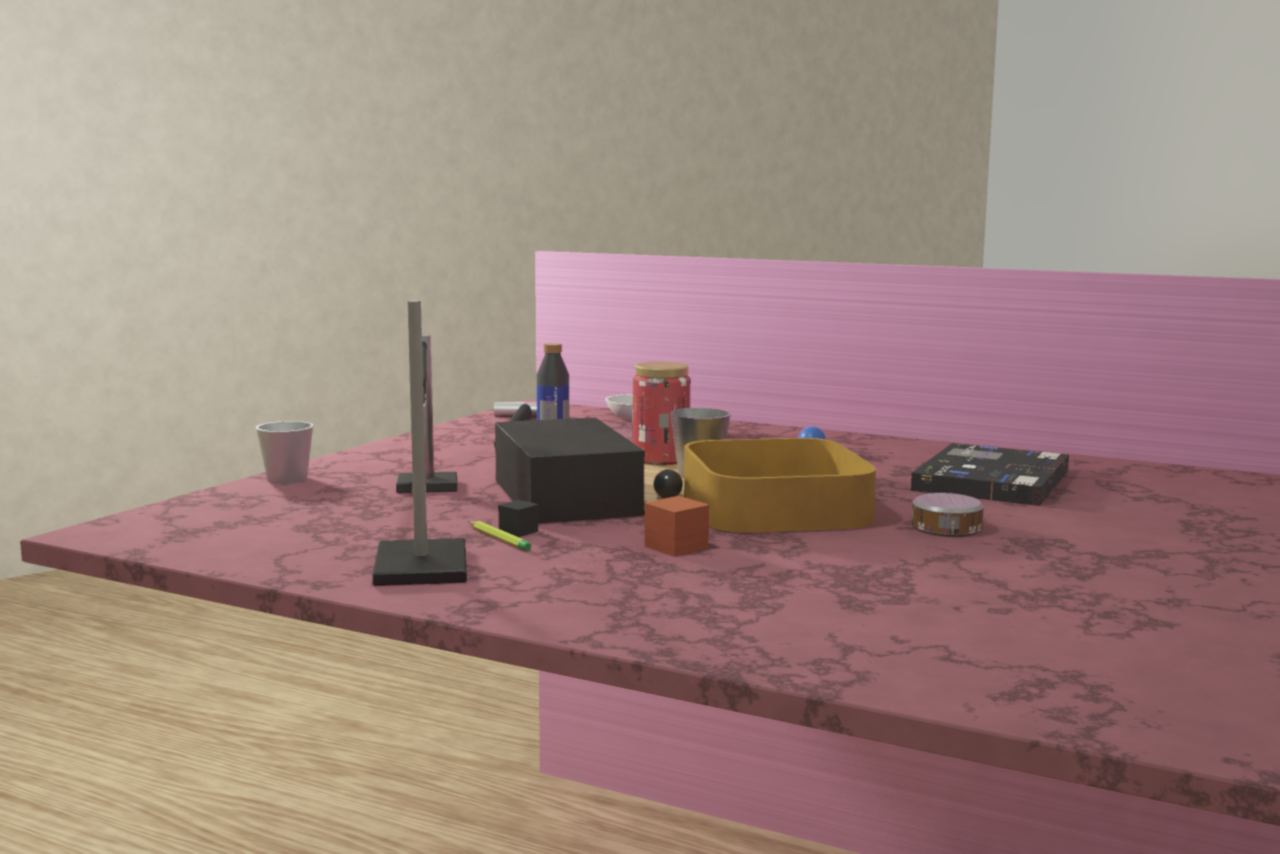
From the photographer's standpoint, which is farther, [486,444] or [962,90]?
[962,90]

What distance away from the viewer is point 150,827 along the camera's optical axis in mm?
2414

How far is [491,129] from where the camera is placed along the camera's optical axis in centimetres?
471.6

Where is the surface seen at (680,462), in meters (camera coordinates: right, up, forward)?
(0.057, -0.050, 1.794)

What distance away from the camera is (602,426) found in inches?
68.12

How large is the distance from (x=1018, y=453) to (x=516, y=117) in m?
3.312

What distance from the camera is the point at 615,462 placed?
157.2cm

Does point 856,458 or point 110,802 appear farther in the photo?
point 110,802

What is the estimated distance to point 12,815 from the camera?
2.455 metres

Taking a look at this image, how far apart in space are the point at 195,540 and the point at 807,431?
922 millimetres

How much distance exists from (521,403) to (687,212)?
3.261 meters

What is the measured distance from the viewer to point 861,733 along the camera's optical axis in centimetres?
103.0

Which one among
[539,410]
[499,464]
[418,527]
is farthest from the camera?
[539,410]

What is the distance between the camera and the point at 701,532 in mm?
1452

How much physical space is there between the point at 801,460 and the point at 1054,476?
0.350 metres

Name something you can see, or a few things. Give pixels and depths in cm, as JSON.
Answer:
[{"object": "bottle", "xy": [553, 385], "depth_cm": 200.1}, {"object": "jar", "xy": [656, 406], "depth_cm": 185.6}]

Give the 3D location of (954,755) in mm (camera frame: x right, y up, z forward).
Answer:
(247, -258, 997)

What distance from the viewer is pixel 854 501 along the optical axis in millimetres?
1538
